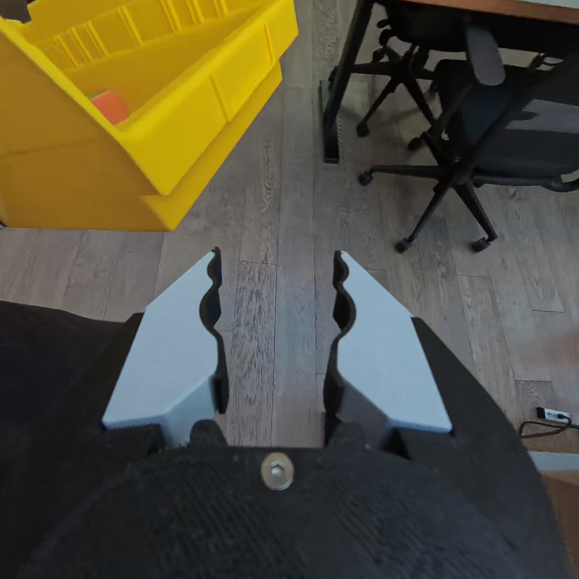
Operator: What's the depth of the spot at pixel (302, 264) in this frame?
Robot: 1.25 metres or so.
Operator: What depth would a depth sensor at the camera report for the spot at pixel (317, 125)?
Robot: I'd estimate 1.50 metres.
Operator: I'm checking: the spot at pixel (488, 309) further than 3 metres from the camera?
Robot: no
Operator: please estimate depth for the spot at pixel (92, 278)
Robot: Around 1.10 metres.
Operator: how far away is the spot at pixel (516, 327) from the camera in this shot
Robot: Somewhere near 1.30 metres.
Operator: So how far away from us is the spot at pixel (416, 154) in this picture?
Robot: Close to 1.53 metres.
